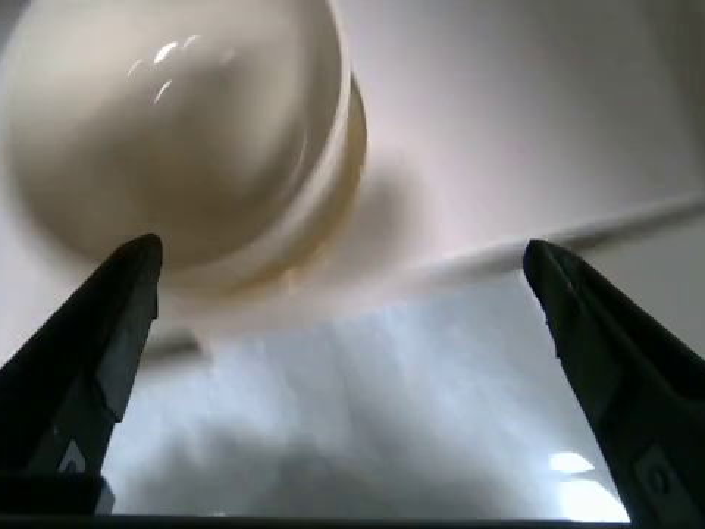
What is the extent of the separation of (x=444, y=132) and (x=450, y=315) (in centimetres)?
40.9

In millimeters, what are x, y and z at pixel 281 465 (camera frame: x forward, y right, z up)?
(641, -97, -269)

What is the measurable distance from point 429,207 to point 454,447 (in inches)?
18.17

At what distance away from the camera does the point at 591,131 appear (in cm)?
23.2

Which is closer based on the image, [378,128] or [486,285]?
[378,128]

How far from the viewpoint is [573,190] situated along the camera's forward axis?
229 millimetres

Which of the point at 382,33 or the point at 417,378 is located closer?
the point at 382,33

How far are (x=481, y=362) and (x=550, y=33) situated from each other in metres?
0.44

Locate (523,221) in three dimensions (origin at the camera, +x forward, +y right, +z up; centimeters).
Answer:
(23.3, 7.9, 2.0)

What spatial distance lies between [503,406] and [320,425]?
0.756 feet

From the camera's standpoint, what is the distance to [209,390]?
66.1cm

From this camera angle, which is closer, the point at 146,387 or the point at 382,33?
the point at 382,33

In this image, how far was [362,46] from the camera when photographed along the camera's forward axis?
249 mm

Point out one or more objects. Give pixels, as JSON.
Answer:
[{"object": "bowl", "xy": [182, 140]}]

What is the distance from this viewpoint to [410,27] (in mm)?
252

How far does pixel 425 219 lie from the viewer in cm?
24.0

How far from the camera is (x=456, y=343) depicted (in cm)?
62.2

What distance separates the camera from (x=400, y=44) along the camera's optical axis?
0.25 meters
